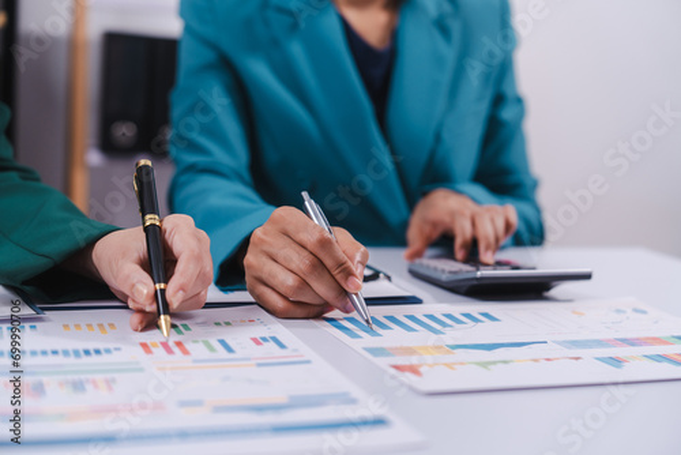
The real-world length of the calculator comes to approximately 6.4 inches.
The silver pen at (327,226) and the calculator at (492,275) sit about 6.2 inches from each other.
